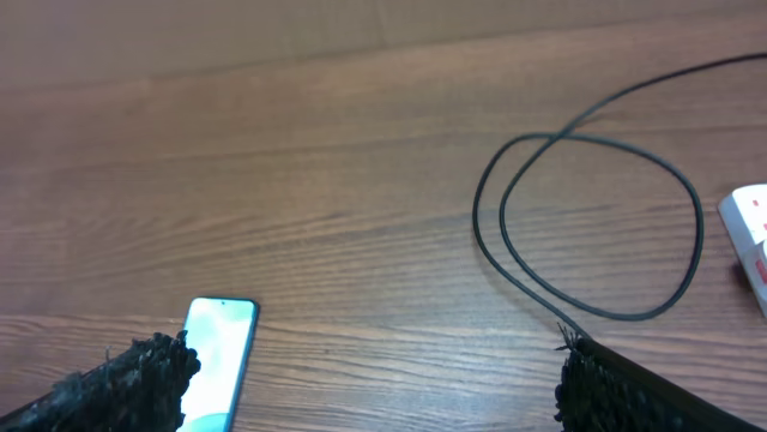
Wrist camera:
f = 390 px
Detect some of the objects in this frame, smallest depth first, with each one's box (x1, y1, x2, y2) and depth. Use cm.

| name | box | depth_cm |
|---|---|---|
| white power strip | [719, 184, 767, 317] | 32.0 |
| white smartphone | [179, 298, 259, 432] | 37.6 |

